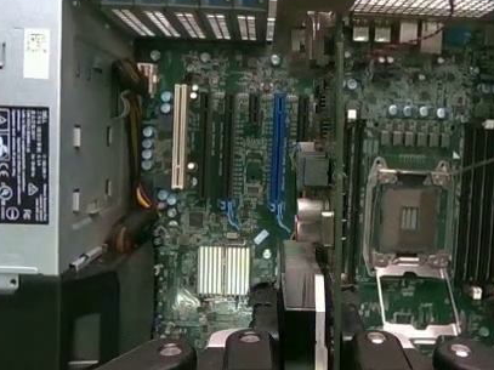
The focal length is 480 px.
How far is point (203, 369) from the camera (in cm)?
10.4
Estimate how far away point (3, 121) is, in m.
0.256
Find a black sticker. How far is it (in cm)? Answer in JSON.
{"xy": [3, 141], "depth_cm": 25.7}
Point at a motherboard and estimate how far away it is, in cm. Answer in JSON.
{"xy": [240, 132], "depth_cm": 40.5}
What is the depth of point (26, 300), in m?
0.262
